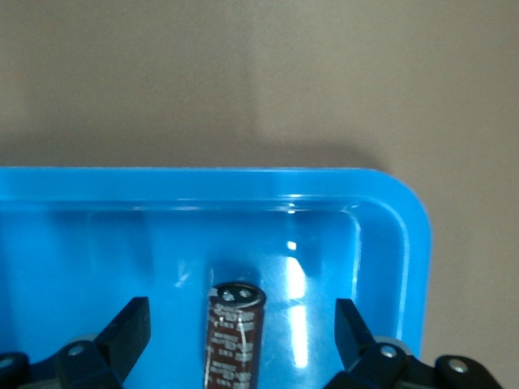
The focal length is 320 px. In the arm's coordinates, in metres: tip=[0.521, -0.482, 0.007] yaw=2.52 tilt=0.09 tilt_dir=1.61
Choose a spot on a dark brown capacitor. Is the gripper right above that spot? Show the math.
Dark brown capacitor: at (235, 333)
Going straight down, the gripper lands at: (242, 316)
Error right in the image ≈ -0.004 m
Error up in the image ≈ 0.000 m
Image right, in the arm's axes = (cos(yaw), sin(yaw)) = (cos(2.52), sin(2.52)) = (-0.813, 0.582)
Image up, in the arm's axes = (-sin(yaw), cos(yaw)) = (-0.582, -0.813)
Move = error right · image right + error up · image up = -0.004 · (-0.813, 0.582) + 0.000 · (-0.582, -0.813) = (0.003, -0.002) m
Target = tip + move = (0.521, -0.482) + (0.003, -0.002) = (0.524, -0.484) m
Length of the move = √(0.003² + (-0.002)²) = 0.004 m
Lined up (within 0.02 m)? 0.004 < 0.02, so yes
